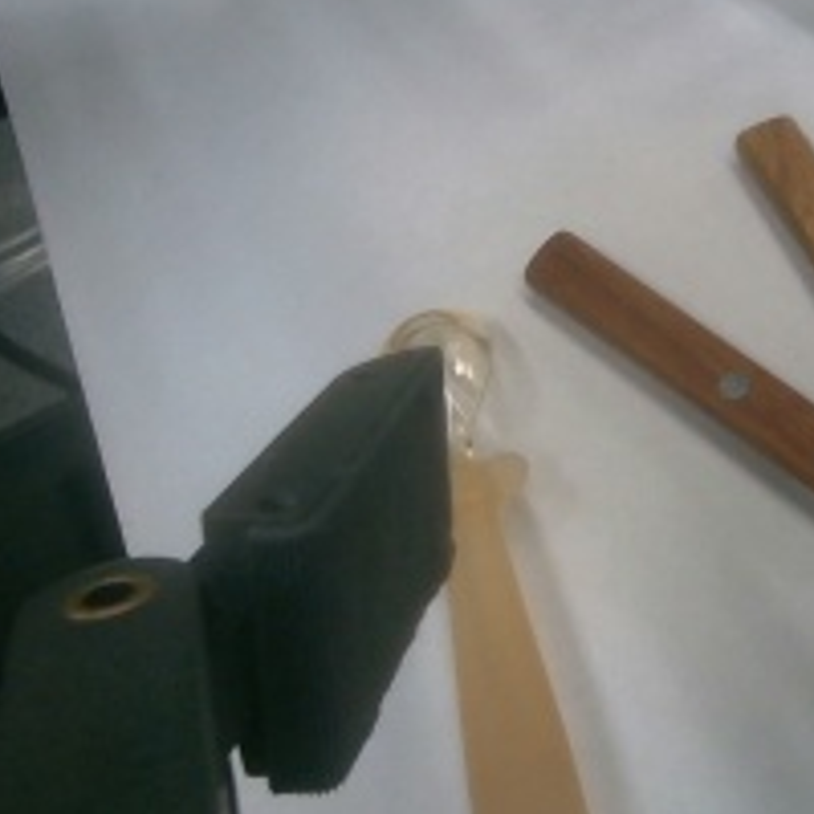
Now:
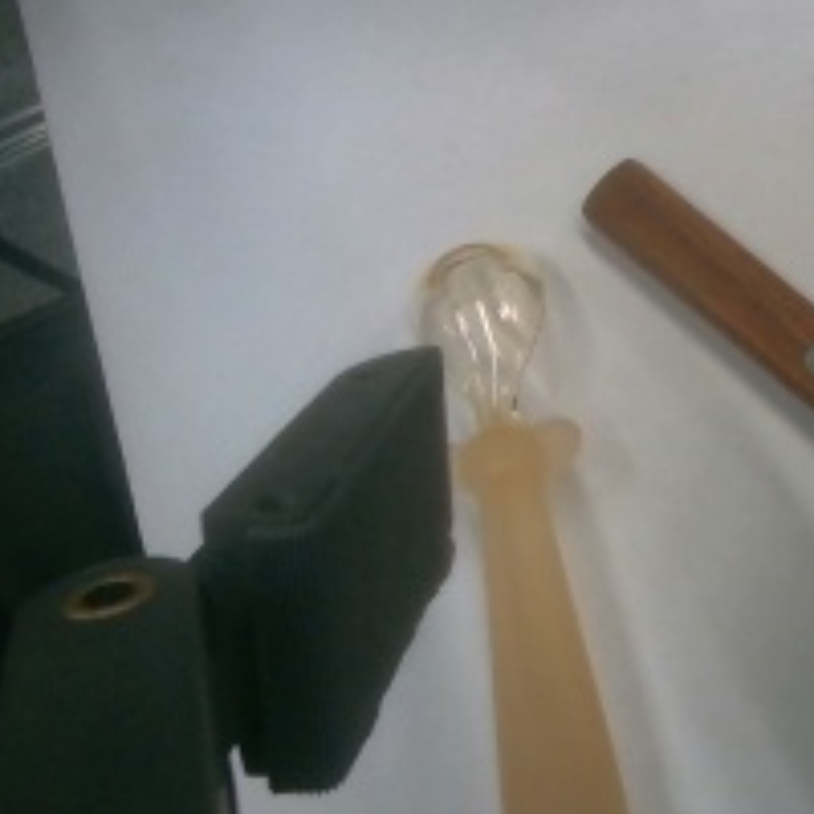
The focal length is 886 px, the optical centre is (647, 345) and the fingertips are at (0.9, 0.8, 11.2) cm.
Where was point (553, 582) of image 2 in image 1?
[507, 595]
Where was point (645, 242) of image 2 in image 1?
[579, 300]
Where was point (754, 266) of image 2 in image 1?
[674, 313]
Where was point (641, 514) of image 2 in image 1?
[585, 533]
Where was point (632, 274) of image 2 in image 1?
[570, 329]
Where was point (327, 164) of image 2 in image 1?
[299, 251]
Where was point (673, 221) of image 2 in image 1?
[602, 280]
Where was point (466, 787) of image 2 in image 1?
[434, 788]
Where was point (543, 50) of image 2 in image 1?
[486, 144]
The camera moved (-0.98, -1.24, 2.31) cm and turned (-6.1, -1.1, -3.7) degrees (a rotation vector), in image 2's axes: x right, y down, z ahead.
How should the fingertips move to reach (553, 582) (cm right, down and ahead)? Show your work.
In image 1: (507, 595)
Lens distortion: small
Corrected for the turn = (507, 595) rotated by (6.1, 1.1, 3.7) degrees = (515, 487)
Disparity in y = 487 - 582 = -95 px
Pixels from centre = 487 - 345 = 142 px
Depth = (focal length * move down - pixels from centre * move ahead) / disparity = (886 * (-1.24) - 142 * 2.31) / (-95) = (-1098.64 - 328.02) / (-95) = -1426.66 / (-95) = 15.0 cm
Right of the camera = (x - centre x) * depth / focal length = (553 - 647) * 15.0 / 886 = -1.6 cm
Down from the camera = (y - centre y) * depth / focal length = (582 - 345) * 15.0 / 886 = 4.0 cm
Offset = (right, down, depth) - fingertips = (-1.6, 4.0, 15.0) - (0.9, 0.8, 11.2) = (-2.5, 3.2, 3.8) cm
Between the fingers? no
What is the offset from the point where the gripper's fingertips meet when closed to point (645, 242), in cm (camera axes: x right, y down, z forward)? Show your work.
In image 1: (579, 300)
Lens distortion: small
Corrected for the turn = (579, 300) rotated by (6.1, 1.1, 3.7) degrees = (602, 201)
Disparity in x = 602 - 645 = -43 px
Pixels from centre = 602 - 647 = -45 px
Depth = (focal length * move right - pixels from centre * move ahead) / disparity = (886 * (-0.98) - (-45) * 2.31) / (-43) = (-868.28 - (-103.95)) / (-43) = -764.33 / (-43) = 17.8 cm
Right of the camera = (x - centre x) * depth / focal length = (645 - 647) * 17.8 / 886 = 0.0 cm
Down from the camera = (y - centre y) * depth / focal length = (242 - 345) * 17.8 / 886 = -2.1 cm
Offset = (right, down, depth) - fingertips = (0.0, -2.1, 17.8) - (0.9, 0.8, 11.2) = (-0.9, -2.9, 6.6) cm
Between the fingers? no
